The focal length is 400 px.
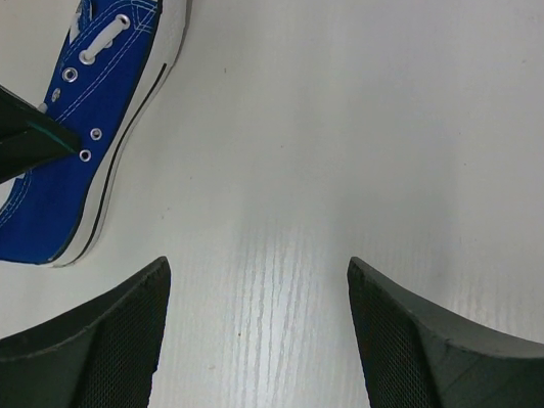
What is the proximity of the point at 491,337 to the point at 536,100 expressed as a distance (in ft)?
0.603

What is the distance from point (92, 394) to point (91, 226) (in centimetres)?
22.5

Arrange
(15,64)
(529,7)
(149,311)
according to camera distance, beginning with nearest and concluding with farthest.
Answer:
(149,311), (529,7), (15,64)

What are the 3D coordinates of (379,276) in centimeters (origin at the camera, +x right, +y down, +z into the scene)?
(3.2, 2.2, 11.9)

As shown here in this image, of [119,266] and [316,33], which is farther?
[119,266]

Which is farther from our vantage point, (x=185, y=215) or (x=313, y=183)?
(x=185, y=215)

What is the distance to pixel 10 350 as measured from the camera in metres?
0.068

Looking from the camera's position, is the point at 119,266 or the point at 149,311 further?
the point at 119,266

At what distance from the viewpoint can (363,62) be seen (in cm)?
24.7

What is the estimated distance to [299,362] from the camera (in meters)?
0.228

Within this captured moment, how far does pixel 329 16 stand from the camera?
0.853ft

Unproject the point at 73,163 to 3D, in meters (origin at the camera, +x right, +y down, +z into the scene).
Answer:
(-0.130, -0.027, 0.257)

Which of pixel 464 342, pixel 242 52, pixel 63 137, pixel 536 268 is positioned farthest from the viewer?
pixel 242 52

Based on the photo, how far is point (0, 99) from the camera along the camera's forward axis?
0.209m

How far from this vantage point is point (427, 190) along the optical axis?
221mm

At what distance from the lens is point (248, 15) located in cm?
28.1

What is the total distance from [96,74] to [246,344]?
19.6 cm

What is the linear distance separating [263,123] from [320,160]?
0.155 feet

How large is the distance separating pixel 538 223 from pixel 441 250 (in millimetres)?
47

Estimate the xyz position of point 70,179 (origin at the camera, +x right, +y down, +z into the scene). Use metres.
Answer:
(-0.133, -0.016, 0.259)

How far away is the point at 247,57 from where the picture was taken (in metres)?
0.276

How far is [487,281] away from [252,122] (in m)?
0.166

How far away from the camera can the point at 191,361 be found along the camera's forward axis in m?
0.251
